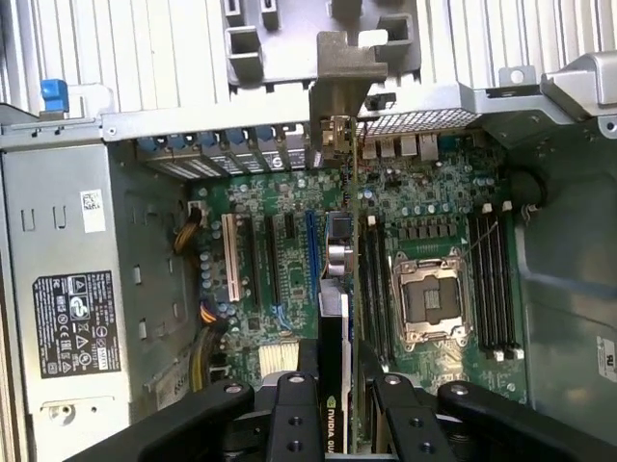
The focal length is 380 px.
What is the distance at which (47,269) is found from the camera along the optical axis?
0.24m

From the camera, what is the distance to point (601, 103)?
0.24 metres

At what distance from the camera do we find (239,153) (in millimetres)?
286

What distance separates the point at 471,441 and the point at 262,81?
382 mm

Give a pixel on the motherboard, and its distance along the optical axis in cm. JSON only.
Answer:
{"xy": [434, 207], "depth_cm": 37.6}

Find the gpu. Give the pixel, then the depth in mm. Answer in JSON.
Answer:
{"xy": [335, 338], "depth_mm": 139}

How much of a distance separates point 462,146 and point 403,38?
0.12 metres

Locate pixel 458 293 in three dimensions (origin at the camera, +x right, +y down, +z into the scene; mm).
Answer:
(151, 59, 384)

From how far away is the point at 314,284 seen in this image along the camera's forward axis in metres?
0.38

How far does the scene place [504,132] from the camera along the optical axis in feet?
1.03

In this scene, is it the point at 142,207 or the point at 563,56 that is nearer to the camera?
the point at 142,207

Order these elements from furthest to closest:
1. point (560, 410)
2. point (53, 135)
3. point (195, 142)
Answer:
point (560, 410), point (195, 142), point (53, 135)

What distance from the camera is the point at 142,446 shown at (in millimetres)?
81

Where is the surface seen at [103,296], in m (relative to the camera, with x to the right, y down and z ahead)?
(-0.129, 0.039, 0.238)

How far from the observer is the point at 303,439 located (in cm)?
8.0

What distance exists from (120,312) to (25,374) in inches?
2.84

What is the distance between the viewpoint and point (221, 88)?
15.85 inches

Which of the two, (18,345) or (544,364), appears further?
(544,364)

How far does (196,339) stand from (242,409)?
22.0 centimetres
